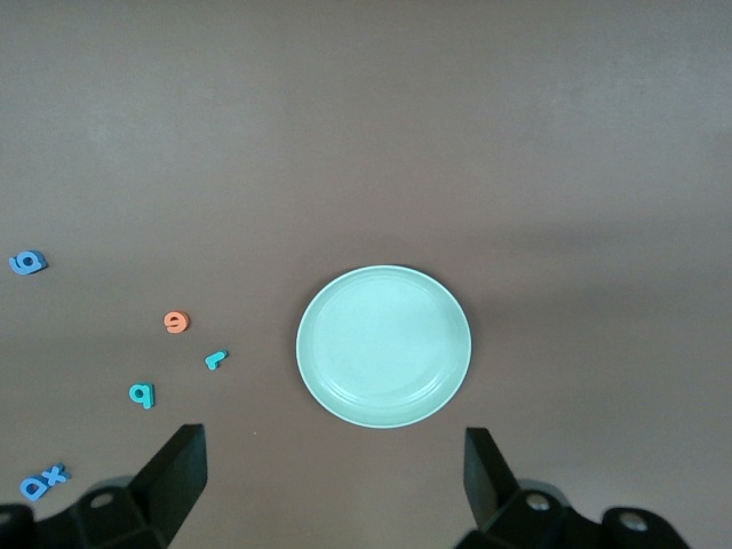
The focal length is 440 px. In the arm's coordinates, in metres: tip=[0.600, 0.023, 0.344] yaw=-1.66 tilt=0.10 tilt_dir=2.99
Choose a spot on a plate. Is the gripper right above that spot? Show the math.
Plate: at (384, 332)
Where the gripper would land: (357, 263)
Gap right in the picture ~ 0.030 m
Gap up in the picture ~ -0.082 m
Picture right, in the arm's axes = (cos(yaw), sin(yaw)) = (cos(-1.66), sin(-1.66)) = (-0.089, -0.996)
Picture up, in the arm's axes = (-sin(yaw), cos(yaw)) = (0.996, -0.089)
Move = gap right * picture right + gap up * picture up = 0.030 * (-0.089, -0.996) + (-0.082) * (0.996, -0.089) = (-0.084, -0.023) m
Target = tip + move = (0.600, 0.023) + (-0.084, -0.023) = (0.516, 0.000) m
Length of the move = sqrt((-0.084)**2 + (-0.023)**2) = 0.087 m
Lined up (within 0.02 m)? 0.087 >= 0.02, so no
